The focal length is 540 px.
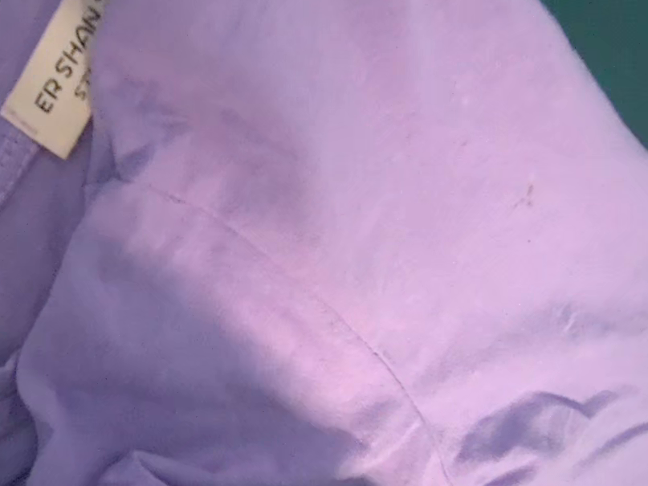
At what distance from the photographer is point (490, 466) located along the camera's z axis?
8.10 inches

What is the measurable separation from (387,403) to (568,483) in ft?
0.38

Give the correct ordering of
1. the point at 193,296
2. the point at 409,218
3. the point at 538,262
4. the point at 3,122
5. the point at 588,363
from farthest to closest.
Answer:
the point at 588,363 > the point at 538,262 > the point at 409,218 > the point at 193,296 > the point at 3,122

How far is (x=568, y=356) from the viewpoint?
0.22m

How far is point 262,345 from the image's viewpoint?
14.0 centimetres

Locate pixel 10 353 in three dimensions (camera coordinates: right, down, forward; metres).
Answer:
(-0.074, 0.025, 0.113)

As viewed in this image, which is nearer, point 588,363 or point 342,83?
point 342,83

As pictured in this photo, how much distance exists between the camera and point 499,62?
163 millimetres

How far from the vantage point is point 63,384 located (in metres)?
0.12

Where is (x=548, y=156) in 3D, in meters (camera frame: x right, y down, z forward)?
(0.062, -0.023, 0.182)

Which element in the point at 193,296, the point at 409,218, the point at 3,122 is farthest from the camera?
the point at 409,218

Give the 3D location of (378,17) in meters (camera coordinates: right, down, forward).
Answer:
(0.010, -0.047, 0.132)

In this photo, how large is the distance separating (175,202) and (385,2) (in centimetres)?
6.3

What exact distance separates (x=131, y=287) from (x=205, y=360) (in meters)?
0.03

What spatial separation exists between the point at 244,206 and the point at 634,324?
17.1 centimetres

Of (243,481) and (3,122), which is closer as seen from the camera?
(3,122)

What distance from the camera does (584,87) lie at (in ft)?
0.60

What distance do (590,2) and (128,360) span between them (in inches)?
6.55

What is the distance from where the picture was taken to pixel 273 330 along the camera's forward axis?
14.0 centimetres

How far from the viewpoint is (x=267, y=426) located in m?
0.15

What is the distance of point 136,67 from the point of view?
0.366 ft

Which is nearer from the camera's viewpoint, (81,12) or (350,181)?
(81,12)

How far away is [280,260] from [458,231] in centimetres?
5.7
